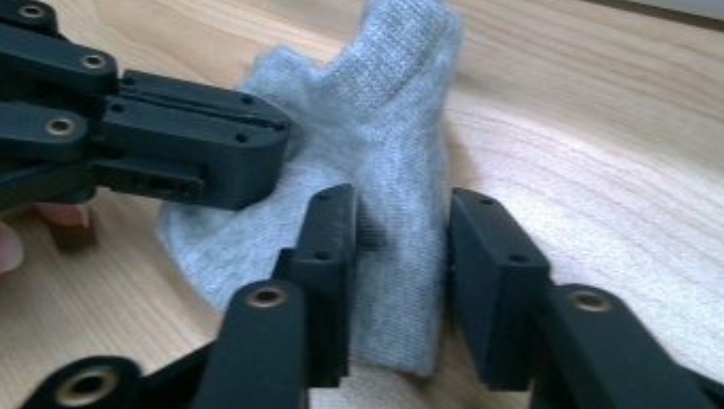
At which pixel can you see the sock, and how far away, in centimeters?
(x=382, y=137), 9.7 cm
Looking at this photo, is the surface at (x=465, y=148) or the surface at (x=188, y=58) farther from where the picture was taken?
The surface at (x=188, y=58)
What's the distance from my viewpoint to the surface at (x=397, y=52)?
About 9.3 cm
